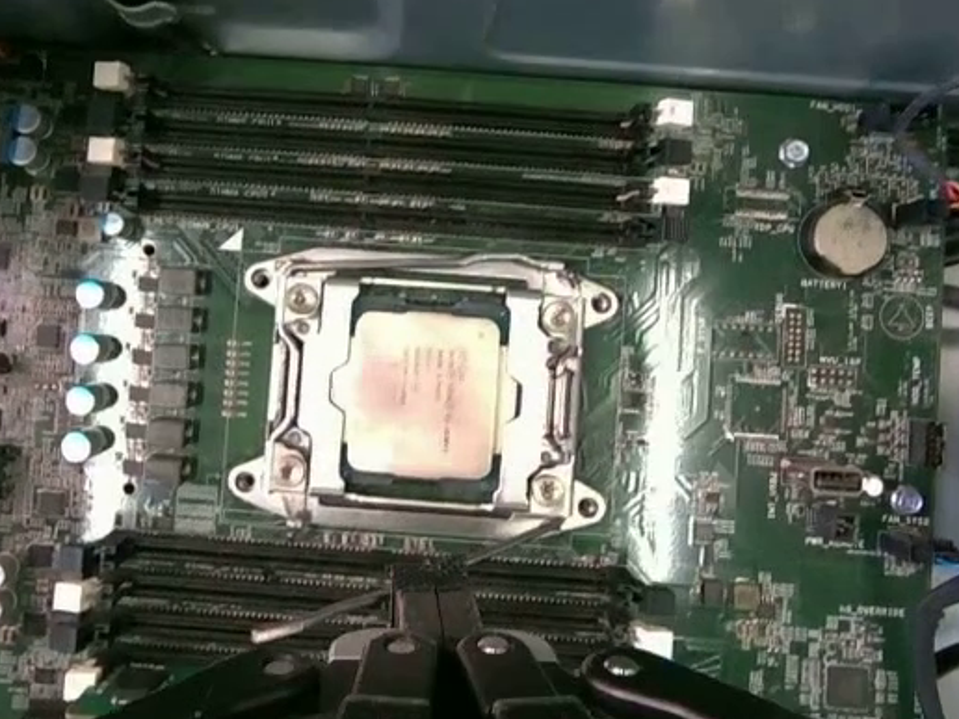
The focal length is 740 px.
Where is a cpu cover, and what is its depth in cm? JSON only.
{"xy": [536, 394], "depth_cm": 19.6}
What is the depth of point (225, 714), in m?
0.09
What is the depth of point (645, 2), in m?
0.17
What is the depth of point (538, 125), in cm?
20.2
